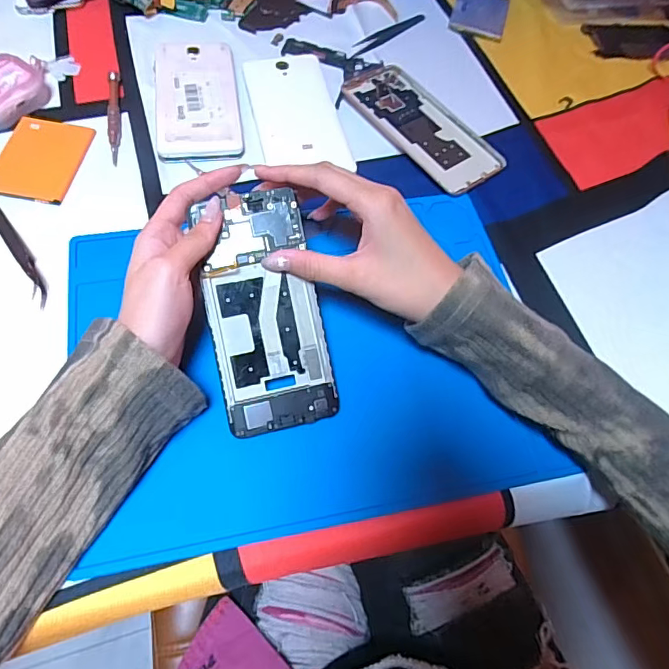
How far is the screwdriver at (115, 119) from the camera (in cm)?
42.8
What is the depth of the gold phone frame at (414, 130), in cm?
45.1
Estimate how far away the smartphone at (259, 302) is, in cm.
31.6
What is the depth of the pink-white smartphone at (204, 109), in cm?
44.3
